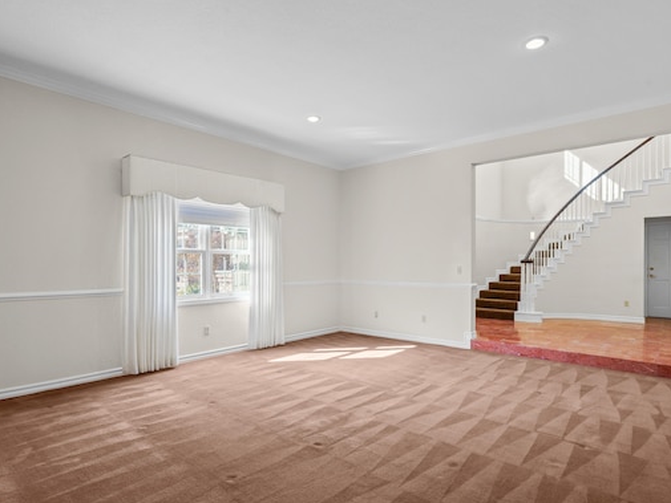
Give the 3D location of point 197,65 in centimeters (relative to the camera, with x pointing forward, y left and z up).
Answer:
(365, 125, 169)

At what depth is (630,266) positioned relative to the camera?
7.15 m

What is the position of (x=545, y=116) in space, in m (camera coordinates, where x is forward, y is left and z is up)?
(4.74, -2.54, 1.64)

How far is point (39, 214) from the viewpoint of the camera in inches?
152

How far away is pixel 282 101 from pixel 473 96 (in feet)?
6.82

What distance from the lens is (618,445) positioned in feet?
8.64

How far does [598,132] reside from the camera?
4568 millimetres

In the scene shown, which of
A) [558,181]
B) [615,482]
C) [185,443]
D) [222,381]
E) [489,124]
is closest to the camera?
[615,482]

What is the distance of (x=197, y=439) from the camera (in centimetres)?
281

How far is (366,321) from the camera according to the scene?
6800 millimetres

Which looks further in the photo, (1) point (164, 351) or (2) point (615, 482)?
(1) point (164, 351)

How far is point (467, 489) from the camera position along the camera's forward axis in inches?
84.3

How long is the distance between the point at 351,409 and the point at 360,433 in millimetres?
473

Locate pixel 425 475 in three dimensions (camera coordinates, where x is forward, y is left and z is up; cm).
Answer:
(228, -54, -133)

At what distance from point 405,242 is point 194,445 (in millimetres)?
4446

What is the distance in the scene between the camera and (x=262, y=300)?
5670 mm

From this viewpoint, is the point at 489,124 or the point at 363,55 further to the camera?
the point at 489,124

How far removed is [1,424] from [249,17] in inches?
143

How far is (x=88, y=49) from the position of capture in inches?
134

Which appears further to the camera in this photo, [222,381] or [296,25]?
[222,381]

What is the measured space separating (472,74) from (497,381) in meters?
3.08

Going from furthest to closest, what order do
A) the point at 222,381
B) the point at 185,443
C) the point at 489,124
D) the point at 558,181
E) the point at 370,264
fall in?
the point at 558,181, the point at 370,264, the point at 489,124, the point at 222,381, the point at 185,443

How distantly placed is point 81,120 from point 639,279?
29.2 ft
